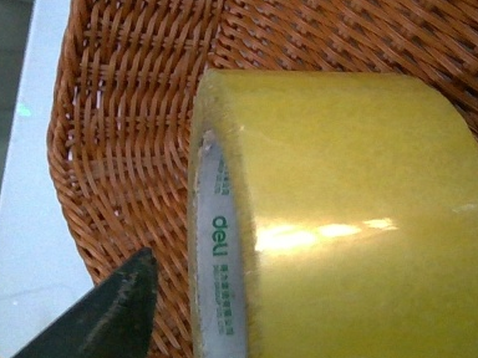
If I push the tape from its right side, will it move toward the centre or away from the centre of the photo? toward the centre
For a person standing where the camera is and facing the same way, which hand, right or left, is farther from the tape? left
